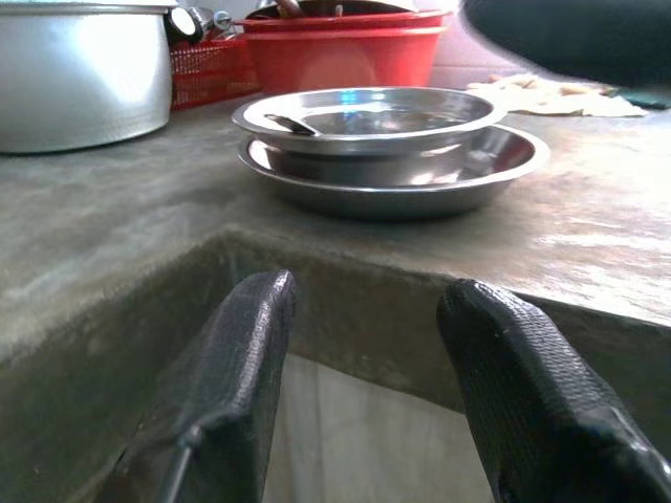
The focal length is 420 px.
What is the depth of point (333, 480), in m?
0.336
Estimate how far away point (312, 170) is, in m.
0.219
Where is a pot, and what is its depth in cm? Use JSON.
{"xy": [87, 81], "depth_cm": 35.4}
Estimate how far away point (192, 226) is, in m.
0.231
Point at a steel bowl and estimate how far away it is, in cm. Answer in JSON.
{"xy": [360, 121], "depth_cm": 31.0}
